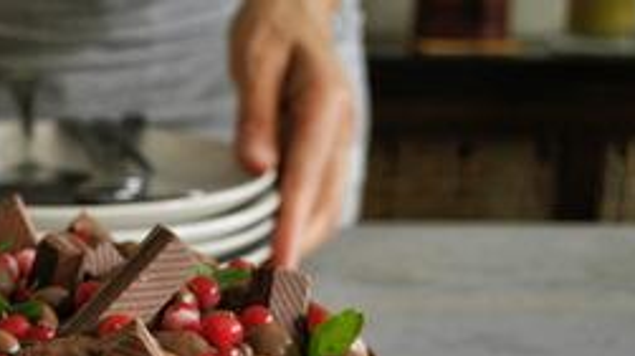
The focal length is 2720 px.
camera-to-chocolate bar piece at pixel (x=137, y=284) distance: 866 millimetres
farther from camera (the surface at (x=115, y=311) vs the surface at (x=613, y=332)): the surface at (x=613, y=332)
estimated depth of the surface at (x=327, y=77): 1268 millimetres
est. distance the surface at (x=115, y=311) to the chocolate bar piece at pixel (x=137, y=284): 12 millimetres
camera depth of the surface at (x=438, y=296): 1252 millimetres
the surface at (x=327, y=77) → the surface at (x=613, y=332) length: 185 millimetres
